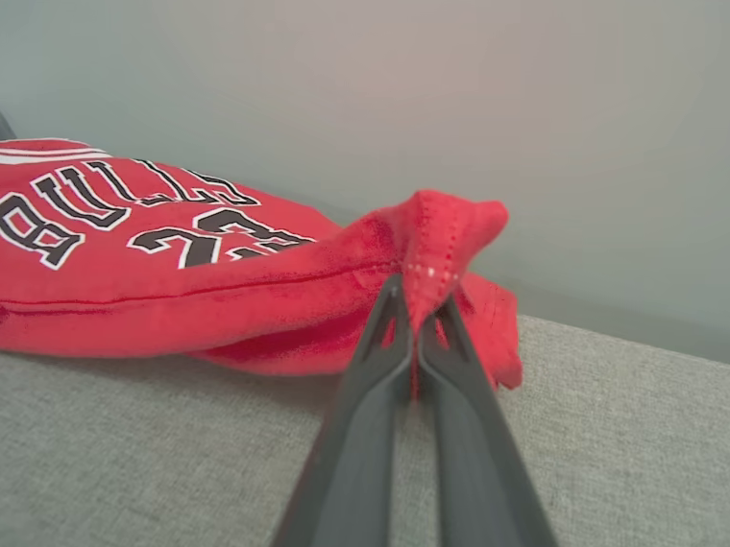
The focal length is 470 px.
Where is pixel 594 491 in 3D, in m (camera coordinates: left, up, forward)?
(-0.075, -0.072, 0.153)

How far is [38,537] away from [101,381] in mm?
53

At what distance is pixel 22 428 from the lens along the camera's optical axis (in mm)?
165

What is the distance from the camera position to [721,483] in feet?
0.507

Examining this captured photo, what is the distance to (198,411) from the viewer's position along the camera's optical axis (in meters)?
0.172

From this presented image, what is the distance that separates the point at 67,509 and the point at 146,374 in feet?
0.157

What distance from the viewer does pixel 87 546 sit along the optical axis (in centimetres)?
14.0

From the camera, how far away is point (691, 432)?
0.555 feet

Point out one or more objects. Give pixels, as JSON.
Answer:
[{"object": "garment", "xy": [100, 284]}, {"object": "plain pale wall", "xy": [551, 44]}]

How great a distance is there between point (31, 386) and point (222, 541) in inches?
3.74

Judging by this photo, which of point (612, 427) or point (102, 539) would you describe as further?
point (612, 427)

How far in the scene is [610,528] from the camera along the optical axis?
14.4 cm

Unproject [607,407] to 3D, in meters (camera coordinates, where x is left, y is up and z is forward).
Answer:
(-0.093, -0.052, 0.177)

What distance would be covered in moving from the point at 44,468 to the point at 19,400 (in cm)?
3.2

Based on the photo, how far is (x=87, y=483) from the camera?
15.2 centimetres

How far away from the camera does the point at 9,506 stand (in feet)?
0.483
